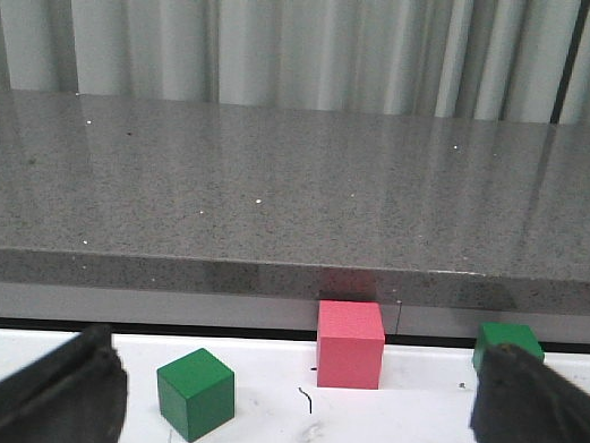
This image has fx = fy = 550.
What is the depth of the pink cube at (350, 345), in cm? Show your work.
Real span ≈ 8.1 cm
Edges: (348, 388), (352, 303)
Span in pixels = sqrt((352 - 348)^2 + (388 - 303)^2) = 85 px
Depth = focal length * real span / span in pixels = 550 * 8.1 / 85 = 52.4 cm
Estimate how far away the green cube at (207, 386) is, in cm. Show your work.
Real span ≈ 7.3 cm
Edges: (161, 413), (233, 371)
Span in pixels = sqrt((233 - 161)^2 + (413 - 371)^2) = 83 px
Depth = focal length * real span / span in pixels = 550 * 7.3 / 83 = 48.4 cm
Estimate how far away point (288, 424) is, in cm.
48.8
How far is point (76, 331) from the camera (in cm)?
59.5
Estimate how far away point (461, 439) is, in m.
0.49
